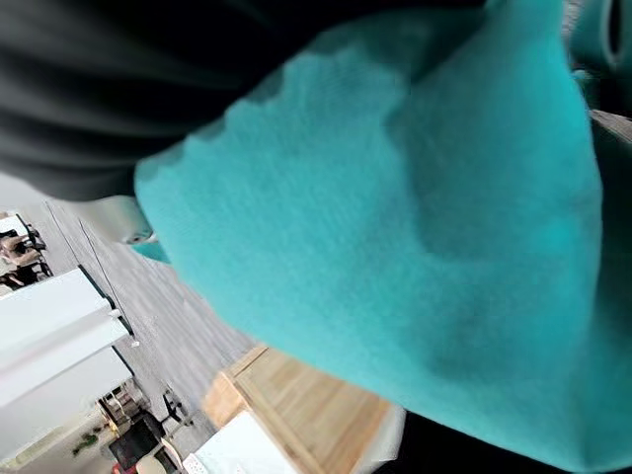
**Question:** Could you work out the distance between the teal cloth seen at column 395, row 226 and the spot at pixel column 431, row 392, in cm? Round it. Tell me briefly.
**Answer:** It comes to 4 cm.

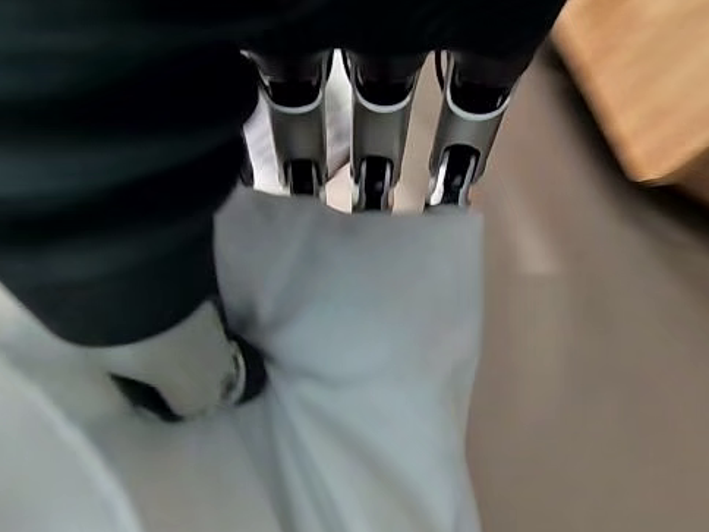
**Question:** Could you work out the distance between the spot at pixel column 134, row 437 and the white duvet seen at column 372, row 375, in cm? Round it. Tell me briefly.
**Answer:** It comes to 6 cm.

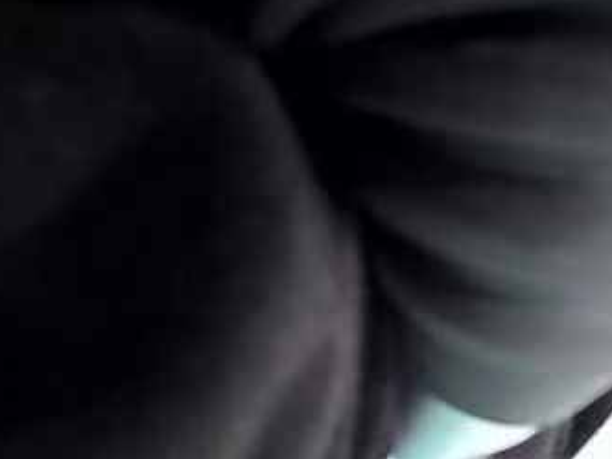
**Question:** Could you work out the distance between the spot at pixel column 290, row 262 and the spot at pixel column 528, row 141, in cm? Round it. Tell me briefly.
**Answer:** It comes to 3 cm.

